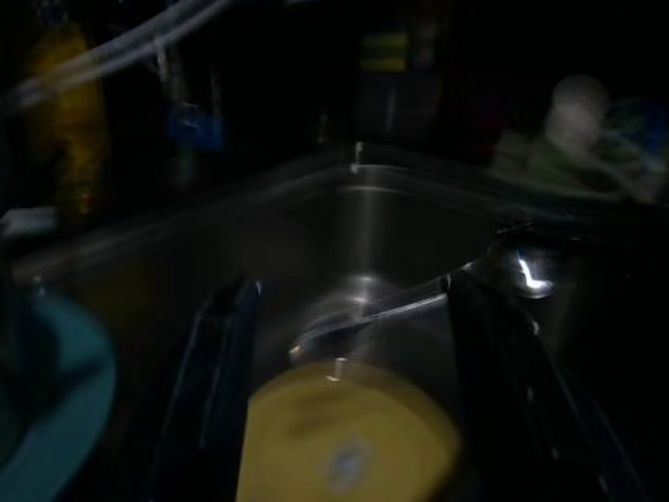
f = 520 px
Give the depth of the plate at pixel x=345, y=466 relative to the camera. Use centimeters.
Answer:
It's about 44.4cm away.
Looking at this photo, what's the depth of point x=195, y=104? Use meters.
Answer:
It's 0.518m away.
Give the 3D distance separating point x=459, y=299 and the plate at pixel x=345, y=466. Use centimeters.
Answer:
I get 38.2cm.
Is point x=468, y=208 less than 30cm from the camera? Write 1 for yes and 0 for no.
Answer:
0
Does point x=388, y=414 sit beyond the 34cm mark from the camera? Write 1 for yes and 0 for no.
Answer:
1
